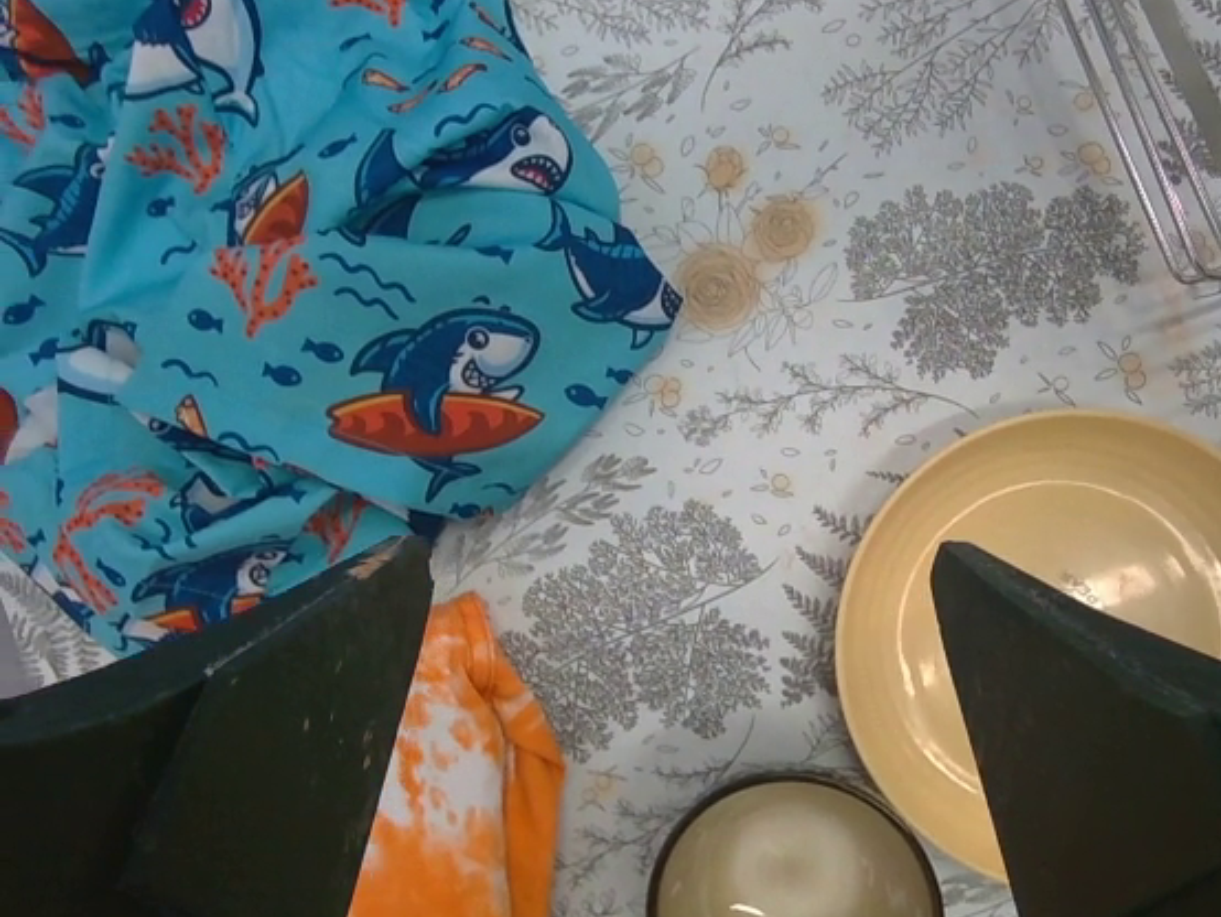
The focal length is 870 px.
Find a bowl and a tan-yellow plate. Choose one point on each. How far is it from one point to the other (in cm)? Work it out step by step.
Bowl: pixel (790, 876), depth: about 37.4 cm
Tan-yellow plate: pixel (1114, 508), depth: about 37.2 cm
Difference across the image: about 21.3 cm
Depth difference = 37.4 - 37.2 = 0.2 cm
Total distance = sqrt(difference across the image^2 + depth difference^2) = sqrt(21.3^2 + 0.2^2) = 21.3 cm
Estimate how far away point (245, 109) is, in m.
0.386
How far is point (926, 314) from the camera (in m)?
0.388
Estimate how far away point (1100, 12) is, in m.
0.387
